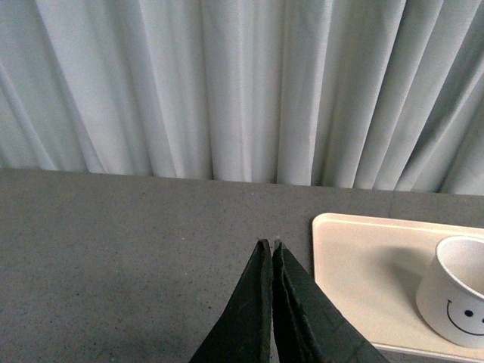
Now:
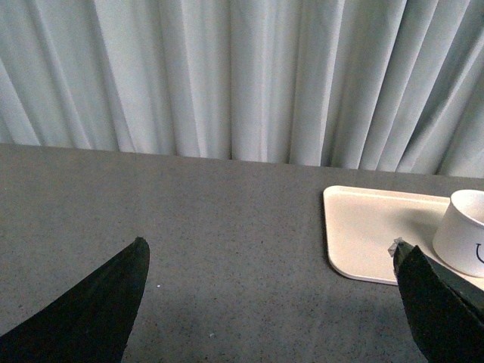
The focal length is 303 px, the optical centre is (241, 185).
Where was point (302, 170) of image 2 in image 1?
[289, 191]
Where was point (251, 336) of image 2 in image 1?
out of view
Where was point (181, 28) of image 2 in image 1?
[144, 36]
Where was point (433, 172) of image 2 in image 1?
[437, 190]
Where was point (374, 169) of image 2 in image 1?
[371, 187]
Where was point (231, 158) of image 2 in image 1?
[212, 178]
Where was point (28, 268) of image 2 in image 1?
out of view
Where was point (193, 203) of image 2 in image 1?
[164, 239]
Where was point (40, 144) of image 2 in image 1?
[2, 165]
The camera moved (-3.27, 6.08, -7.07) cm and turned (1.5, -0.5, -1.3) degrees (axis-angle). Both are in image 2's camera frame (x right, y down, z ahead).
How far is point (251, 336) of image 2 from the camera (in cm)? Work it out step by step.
In image 1: out of view, so can't triangulate
Depth ≈ 32.2 cm
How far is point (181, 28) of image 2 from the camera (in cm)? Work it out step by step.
In image 1: (144, 36)
Lens distortion: small
With the camera's turn undone = (144, 36) rotated by (-1.5, 0.5, 1.3) degrees = (151, 44)
Shift in x = 151 - 181 = -30 px
Pixels from centre = 151 - 241 = -90 px
Depth = (focal length × move right - pixels from centre × move ahead) / shift = (303 × (-3.27) - (-90) × (-7.07)) / (-30) = (-990.81 - 636.3) / (-30) = -1627.11 / (-30) = 54.2 cm
